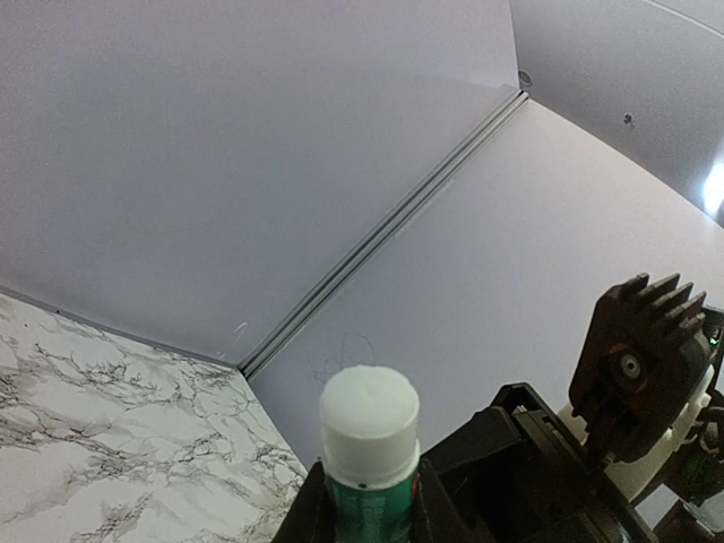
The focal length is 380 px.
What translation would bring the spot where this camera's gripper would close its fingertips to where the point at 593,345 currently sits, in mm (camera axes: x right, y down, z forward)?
(68, -33, 10)

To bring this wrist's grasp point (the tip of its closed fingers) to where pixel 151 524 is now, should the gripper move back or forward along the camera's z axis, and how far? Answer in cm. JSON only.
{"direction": "forward", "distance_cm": 19.9}

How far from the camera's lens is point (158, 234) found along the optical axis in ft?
1.627

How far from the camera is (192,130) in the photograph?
1.429 ft

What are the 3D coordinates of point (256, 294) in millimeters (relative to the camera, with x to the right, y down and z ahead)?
(-217, 29, 714)

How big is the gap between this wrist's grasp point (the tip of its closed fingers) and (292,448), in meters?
0.692

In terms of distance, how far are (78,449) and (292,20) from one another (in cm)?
56.8

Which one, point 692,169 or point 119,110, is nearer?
point 119,110

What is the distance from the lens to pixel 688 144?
58.65 inches

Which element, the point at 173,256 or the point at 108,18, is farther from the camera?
the point at 173,256

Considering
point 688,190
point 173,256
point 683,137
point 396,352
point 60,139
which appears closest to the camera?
point 60,139

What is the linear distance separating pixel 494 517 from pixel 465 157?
811mm

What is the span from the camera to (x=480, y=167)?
816mm

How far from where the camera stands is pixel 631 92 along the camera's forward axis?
156.2 centimetres

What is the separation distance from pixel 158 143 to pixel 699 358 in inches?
20.76

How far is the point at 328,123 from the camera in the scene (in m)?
0.573

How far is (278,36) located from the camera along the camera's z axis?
423 millimetres

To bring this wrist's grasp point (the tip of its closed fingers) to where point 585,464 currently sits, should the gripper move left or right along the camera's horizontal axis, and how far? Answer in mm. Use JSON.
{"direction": "right", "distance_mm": 87}

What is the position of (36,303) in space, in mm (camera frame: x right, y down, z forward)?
(-447, 33, 380)

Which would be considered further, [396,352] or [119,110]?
[396,352]

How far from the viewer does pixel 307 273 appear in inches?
30.57

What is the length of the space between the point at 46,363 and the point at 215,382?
344mm

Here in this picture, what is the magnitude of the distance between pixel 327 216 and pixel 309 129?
0.193 m

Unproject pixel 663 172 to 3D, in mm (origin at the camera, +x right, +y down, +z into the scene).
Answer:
(1716, -622, 1715)

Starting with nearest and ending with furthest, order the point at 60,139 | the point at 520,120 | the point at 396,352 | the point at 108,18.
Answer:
the point at 108,18 → the point at 60,139 → the point at 396,352 → the point at 520,120

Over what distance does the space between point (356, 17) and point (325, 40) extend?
0.062 metres

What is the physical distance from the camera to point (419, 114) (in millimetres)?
689
